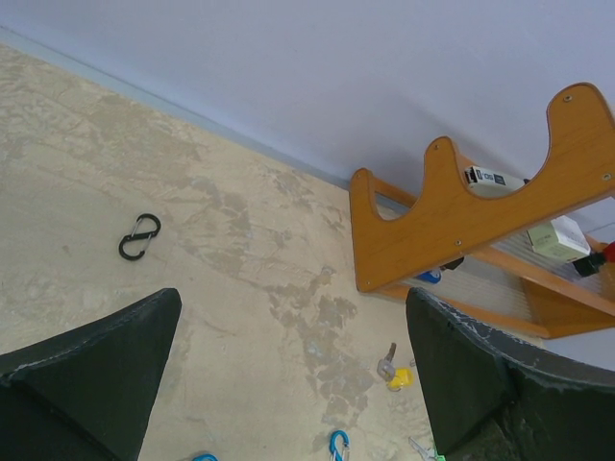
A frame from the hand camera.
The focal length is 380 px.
how far do the fingers have to go forward to get to the black clip
A: 15.5 cm
B: 9.7 cm
C: 6.1 cm
D: 3.8 cm
Answer: A: 15.5 cm
Gripper needs to go left or right to reach the black clip?
A: left
B: right
Answer: A: left
